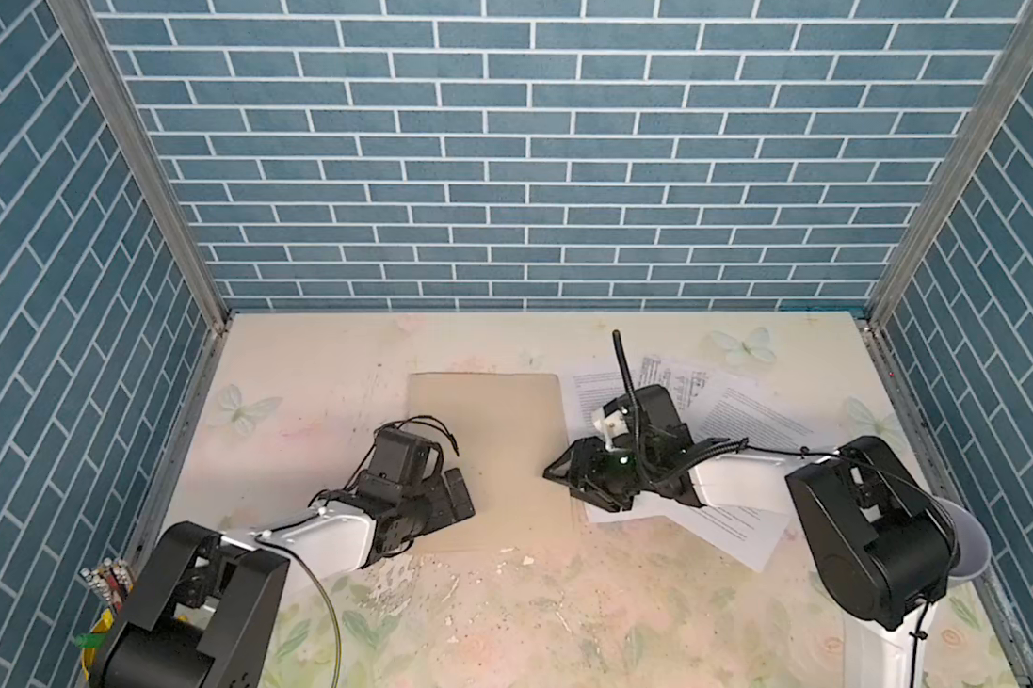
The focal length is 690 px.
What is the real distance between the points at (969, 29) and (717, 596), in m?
0.813
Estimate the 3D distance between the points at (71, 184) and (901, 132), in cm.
113.9
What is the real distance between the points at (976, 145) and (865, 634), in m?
0.798
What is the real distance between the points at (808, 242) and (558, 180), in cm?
44.3
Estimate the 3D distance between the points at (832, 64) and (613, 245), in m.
0.408
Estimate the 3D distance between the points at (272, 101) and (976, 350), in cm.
107.8
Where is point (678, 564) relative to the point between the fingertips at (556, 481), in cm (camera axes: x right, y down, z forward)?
16.3, 10.5, -4.7
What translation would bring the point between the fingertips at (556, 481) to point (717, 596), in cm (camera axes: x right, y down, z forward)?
20.6, 13.9, -7.8
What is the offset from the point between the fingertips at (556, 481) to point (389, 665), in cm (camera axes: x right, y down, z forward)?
-21.2, 20.5, -13.8
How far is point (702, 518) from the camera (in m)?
0.982
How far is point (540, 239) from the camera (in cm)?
116.3
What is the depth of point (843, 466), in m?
0.600
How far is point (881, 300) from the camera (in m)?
1.240
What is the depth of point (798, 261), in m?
1.200
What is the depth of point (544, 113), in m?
0.984
